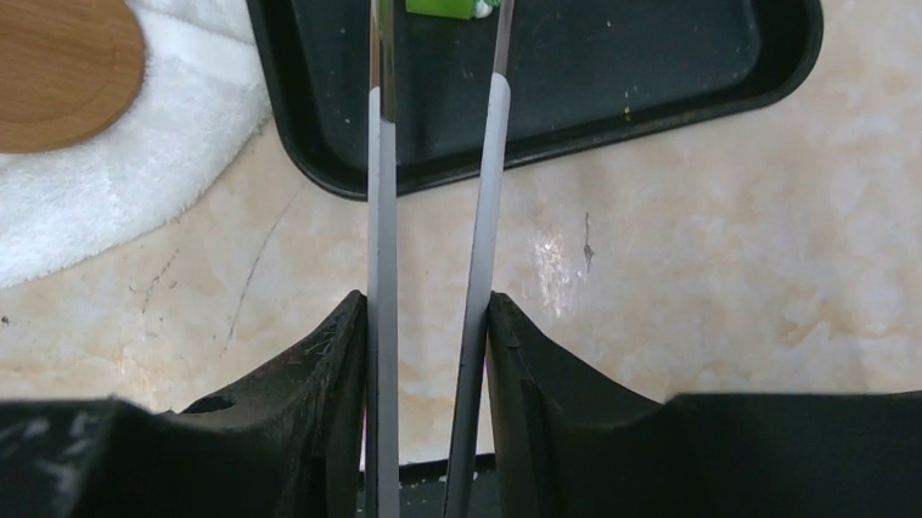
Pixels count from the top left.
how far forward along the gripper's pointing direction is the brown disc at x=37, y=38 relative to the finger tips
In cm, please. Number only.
10.4
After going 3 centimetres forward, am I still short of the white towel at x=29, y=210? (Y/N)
Y
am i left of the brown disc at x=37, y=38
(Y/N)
N
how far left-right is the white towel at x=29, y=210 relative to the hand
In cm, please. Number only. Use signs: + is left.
16.2
